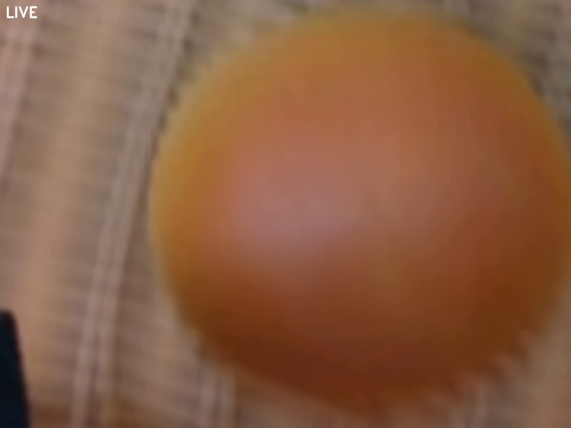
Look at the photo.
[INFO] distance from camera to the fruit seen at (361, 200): 146 mm.
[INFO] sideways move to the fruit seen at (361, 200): 4 mm to the left.
